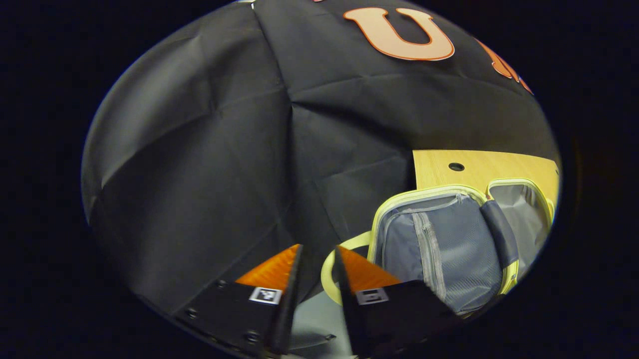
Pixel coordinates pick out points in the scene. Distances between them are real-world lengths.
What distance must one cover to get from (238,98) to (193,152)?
0.219 metres

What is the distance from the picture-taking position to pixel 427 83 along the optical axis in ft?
0.911

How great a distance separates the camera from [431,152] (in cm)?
44.4

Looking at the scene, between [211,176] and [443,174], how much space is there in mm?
686

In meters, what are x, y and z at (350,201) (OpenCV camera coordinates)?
(0.122, 0.083, 0.600)

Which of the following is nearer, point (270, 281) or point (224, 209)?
point (270, 281)

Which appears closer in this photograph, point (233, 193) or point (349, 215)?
point (233, 193)

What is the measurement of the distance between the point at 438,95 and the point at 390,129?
8.37 inches

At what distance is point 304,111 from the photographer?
47.5 centimetres

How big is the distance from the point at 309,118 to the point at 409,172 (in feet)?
1.375

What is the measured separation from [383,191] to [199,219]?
0.611 metres

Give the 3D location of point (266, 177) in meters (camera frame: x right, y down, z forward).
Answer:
(-0.149, -0.016, 0.441)

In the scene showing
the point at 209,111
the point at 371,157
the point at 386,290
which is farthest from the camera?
the point at 371,157

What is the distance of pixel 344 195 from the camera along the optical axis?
0.596 metres

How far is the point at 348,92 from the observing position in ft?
1.315

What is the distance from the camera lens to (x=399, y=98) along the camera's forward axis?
0.359 m

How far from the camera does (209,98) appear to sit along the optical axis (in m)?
0.293

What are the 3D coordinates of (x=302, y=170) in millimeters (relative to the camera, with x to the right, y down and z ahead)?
(-56, -49, 554)

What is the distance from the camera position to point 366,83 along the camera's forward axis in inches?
14.17

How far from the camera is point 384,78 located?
32.8 centimetres

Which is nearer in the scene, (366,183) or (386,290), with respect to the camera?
(386,290)

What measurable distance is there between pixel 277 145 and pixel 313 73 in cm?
28.8

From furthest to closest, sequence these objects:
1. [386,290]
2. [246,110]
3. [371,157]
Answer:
1. [371,157]
2. [246,110]
3. [386,290]
